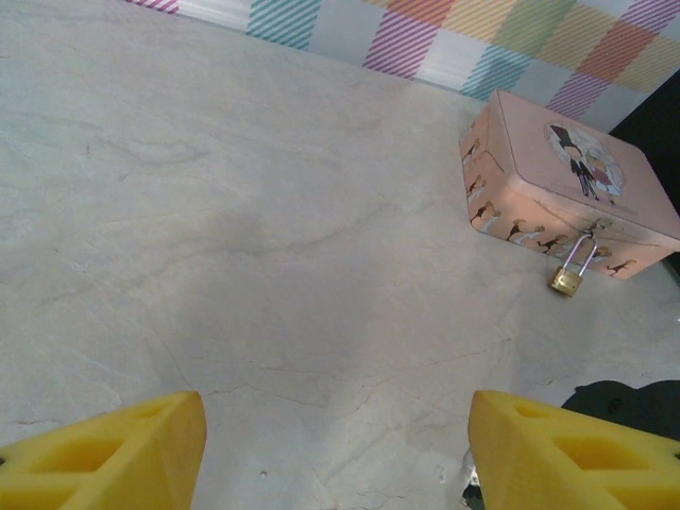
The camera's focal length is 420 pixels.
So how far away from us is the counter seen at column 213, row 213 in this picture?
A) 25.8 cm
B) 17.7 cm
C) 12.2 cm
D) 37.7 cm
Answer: D)
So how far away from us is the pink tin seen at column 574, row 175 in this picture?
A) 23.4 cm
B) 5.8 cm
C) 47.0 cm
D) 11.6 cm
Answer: C)
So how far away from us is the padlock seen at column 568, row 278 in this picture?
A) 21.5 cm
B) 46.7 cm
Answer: B)
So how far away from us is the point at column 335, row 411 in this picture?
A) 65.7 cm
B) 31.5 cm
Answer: B)
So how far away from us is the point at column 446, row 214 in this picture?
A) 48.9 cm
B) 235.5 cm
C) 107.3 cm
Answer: A)
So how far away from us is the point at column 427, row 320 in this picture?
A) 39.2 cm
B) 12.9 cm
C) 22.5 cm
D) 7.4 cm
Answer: A)
